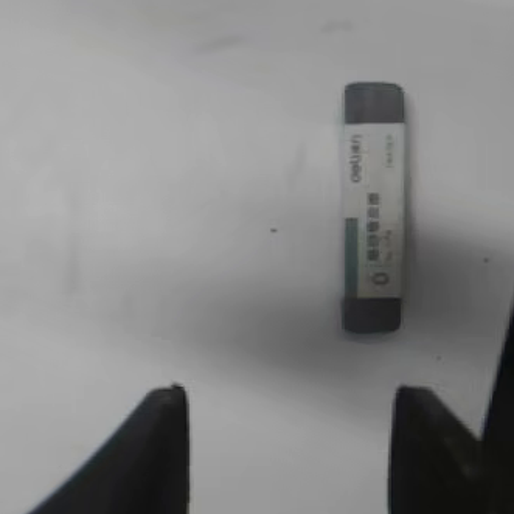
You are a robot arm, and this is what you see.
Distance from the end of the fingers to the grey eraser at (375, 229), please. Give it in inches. 3.6 inches
